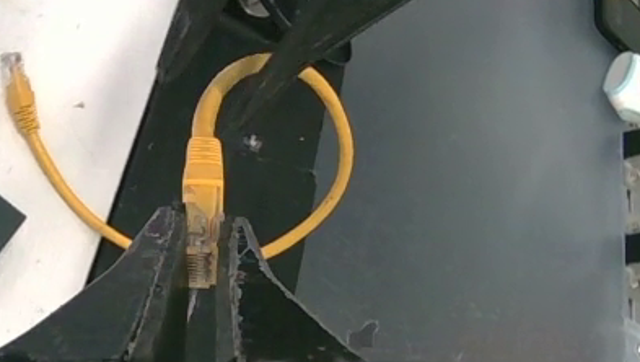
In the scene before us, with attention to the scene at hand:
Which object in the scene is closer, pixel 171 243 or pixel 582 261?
pixel 171 243

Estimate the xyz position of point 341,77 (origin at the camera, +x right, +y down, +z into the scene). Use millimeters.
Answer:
(14, -78, 532)

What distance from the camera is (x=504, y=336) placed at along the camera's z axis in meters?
0.589

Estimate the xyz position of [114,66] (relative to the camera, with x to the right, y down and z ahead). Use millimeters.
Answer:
(-125, -70, 415)

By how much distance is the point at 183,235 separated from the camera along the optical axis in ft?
0.421

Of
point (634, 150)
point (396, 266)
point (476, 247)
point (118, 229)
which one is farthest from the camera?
point (634, 150)

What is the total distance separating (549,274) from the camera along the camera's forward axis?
0.647 meters

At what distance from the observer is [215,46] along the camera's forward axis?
46.7 centimetres

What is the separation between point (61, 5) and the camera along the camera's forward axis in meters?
0.400

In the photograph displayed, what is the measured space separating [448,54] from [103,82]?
32.9 centimetres

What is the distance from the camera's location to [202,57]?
0.458 metres

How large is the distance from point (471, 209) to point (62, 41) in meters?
0.355

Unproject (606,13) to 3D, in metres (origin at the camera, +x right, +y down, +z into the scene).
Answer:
(0.308, -0.183, 0.802)

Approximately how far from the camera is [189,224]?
14.9cm

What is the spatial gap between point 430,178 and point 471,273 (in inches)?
3.19

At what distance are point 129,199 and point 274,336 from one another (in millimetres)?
336

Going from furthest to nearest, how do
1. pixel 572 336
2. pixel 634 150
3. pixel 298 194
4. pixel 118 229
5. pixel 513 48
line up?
pixel 634 150
pixel 513 48
pixel 572 336
pixel 298 194
pixel 118 229

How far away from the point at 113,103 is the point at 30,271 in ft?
0.365

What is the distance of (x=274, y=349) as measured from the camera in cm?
8.0

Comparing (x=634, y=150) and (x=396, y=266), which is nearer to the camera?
(x=396, y=266)

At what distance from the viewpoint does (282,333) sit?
0.280 feet

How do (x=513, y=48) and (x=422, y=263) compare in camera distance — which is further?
(x=513, y=48)

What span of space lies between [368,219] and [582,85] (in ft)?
1.168
